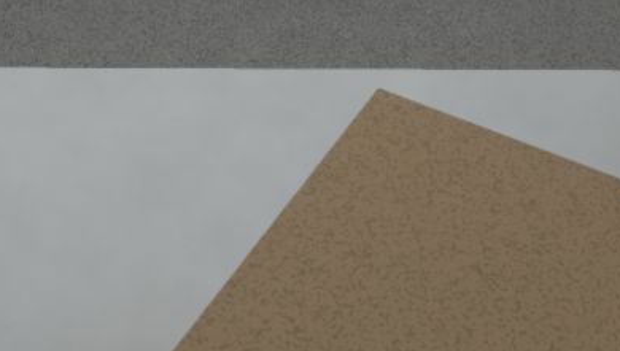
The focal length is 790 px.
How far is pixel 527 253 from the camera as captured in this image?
0.621ft

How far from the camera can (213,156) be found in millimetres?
347

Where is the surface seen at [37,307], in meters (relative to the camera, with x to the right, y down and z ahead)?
(-0.093, 0.046, 0.289)

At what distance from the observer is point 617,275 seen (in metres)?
0.185

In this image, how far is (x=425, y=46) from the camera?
173.8cm

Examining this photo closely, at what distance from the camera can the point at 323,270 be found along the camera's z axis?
7.23 inches

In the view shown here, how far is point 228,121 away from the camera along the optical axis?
364 millimetres

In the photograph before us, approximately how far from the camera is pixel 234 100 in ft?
1.229

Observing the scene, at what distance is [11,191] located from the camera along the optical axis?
0.328 m

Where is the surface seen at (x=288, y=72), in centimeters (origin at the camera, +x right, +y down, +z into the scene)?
(-0.9, -4.9, 39.2)

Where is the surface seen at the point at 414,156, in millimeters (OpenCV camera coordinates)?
(28, -5, 213)

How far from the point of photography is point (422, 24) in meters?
1.799
